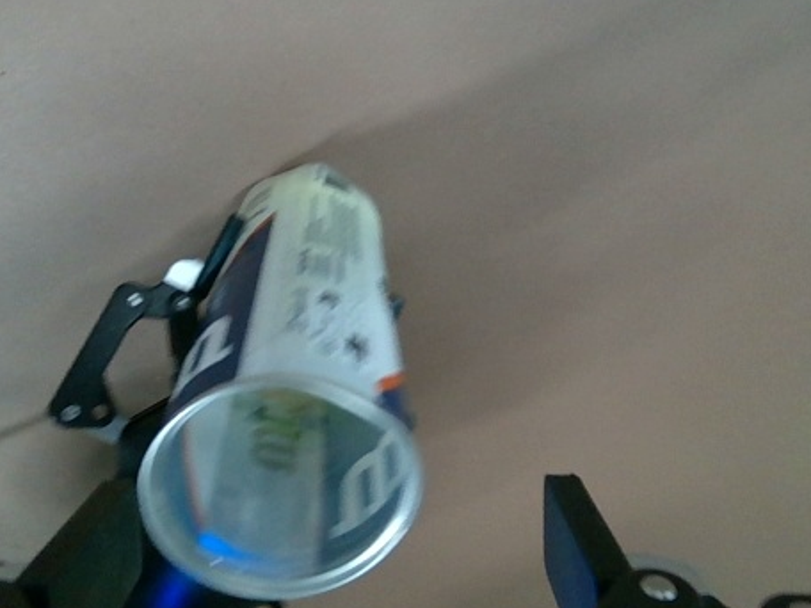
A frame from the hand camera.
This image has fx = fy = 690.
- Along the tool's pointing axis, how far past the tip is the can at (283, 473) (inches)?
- about 2.6 in
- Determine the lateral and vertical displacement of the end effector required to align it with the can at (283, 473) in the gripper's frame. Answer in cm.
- 2.4 cm left / 2.8 cm down
